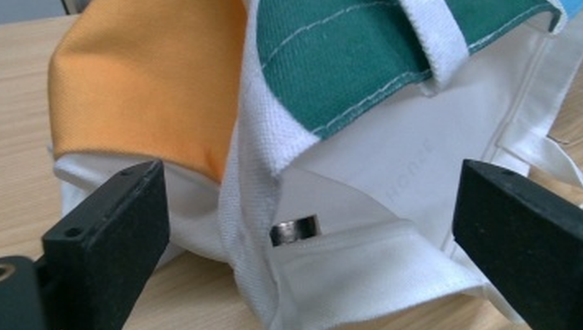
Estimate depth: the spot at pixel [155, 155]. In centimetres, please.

15.3 cm

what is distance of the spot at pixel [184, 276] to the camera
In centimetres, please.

20.8 cm

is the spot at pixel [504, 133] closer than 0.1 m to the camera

no

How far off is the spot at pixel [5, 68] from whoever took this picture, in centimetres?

34.2 cm

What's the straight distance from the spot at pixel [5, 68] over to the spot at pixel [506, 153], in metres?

0.466 m

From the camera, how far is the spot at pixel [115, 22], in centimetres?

15.9 cm

